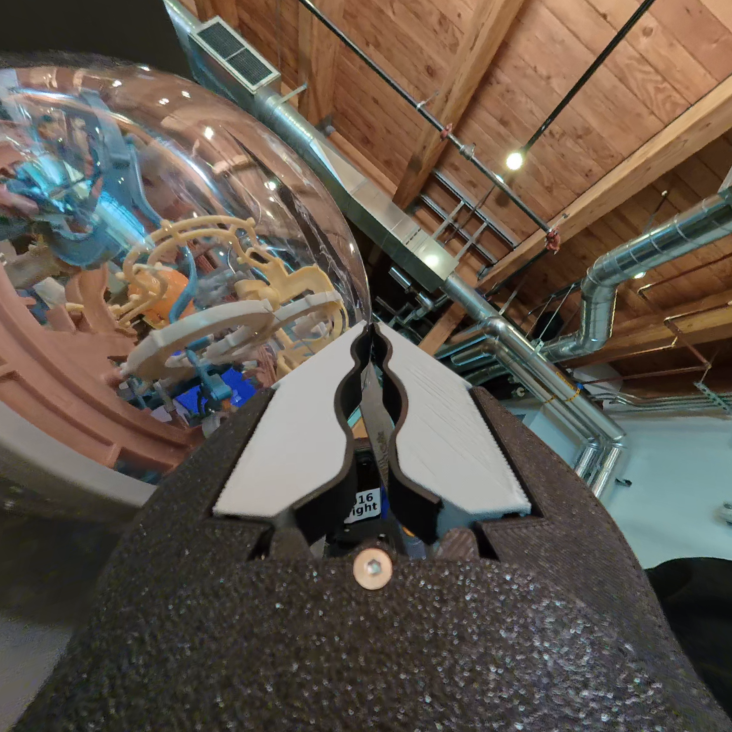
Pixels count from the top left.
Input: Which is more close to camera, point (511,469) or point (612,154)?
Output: point (511,469)
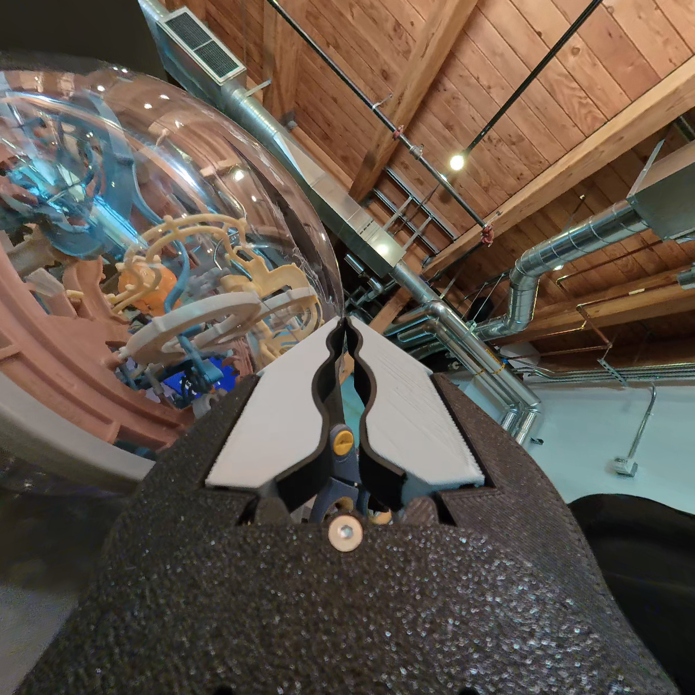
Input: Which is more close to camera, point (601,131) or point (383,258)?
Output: point (601,131)
